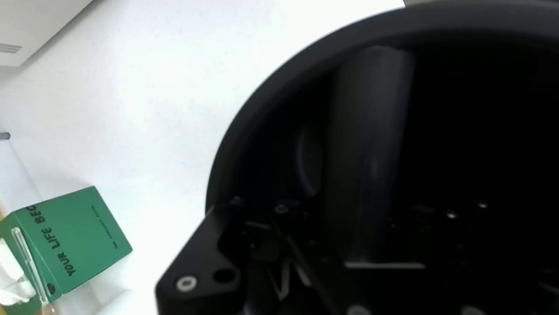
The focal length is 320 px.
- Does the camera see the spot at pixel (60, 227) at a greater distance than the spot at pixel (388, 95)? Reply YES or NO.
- YES.
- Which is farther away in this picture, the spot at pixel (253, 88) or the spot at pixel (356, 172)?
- The spot at pixel (253, 88).
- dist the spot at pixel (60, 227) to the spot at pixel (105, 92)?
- Approximately 0.191 metres.
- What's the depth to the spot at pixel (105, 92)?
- Approximately 0.453 metres.
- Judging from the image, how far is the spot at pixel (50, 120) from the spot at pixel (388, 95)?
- Approximately 0.547 metres.
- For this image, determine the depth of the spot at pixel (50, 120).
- Approximately 0.494 metres.
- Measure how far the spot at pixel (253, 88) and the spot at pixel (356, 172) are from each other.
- Approximately 0.283 metres.
